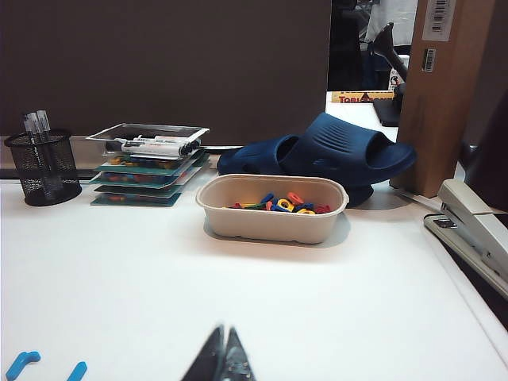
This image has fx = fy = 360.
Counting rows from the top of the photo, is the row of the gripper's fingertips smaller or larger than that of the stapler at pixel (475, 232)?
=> larger
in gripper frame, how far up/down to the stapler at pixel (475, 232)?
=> 16.2 centimetres down
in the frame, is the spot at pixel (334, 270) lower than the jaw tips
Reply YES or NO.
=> NO
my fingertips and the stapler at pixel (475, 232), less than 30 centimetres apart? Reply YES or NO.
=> NO
